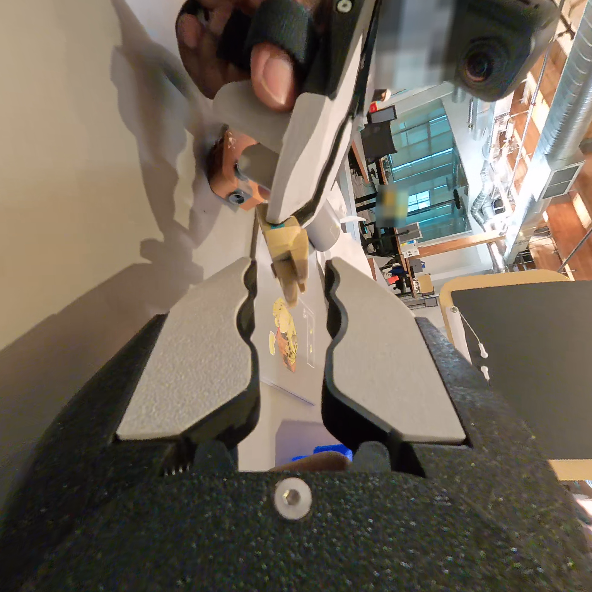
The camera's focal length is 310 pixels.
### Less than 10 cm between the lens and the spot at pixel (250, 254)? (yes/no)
no

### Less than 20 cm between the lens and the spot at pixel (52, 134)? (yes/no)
yes

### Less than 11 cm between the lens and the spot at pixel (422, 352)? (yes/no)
yes

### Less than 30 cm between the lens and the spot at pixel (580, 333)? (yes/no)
no

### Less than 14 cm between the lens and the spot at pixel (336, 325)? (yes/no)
yes

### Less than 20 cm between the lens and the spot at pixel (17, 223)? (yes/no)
yes

